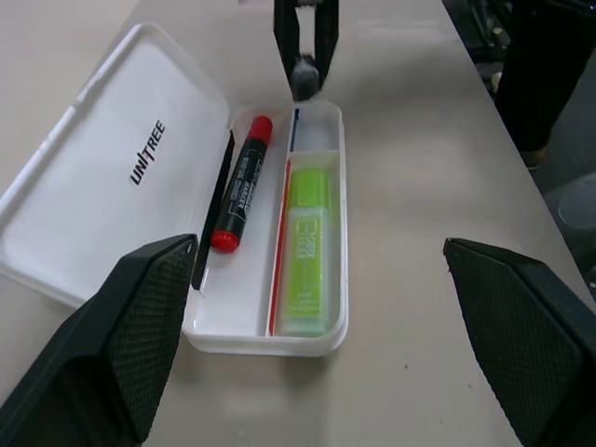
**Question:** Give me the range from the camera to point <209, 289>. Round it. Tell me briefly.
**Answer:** Point <209, 289> lies at roughly 20 cm from the camera.

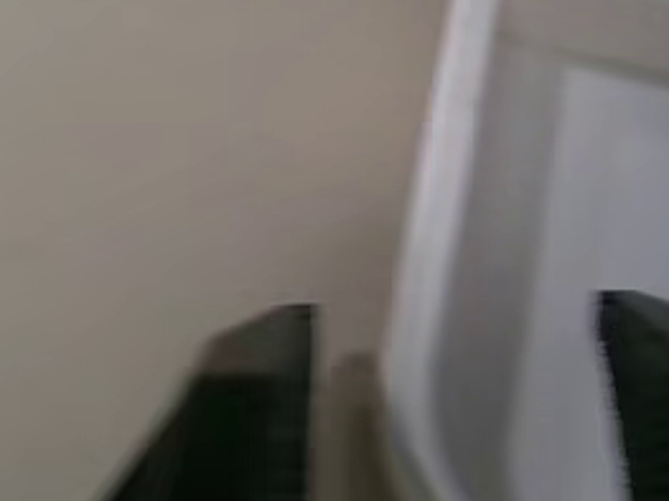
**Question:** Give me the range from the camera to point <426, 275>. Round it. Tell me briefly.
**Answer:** Point <426, 275> lies at roughly 10 cm from the camera.

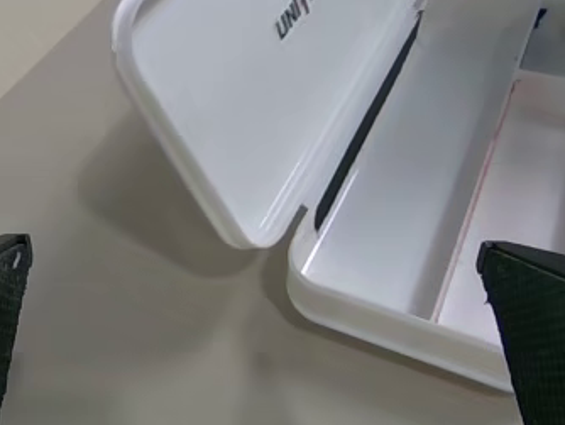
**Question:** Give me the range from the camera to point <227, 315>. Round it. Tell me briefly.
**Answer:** Point <227, 315> lies at roughly 21 cm from the camera.

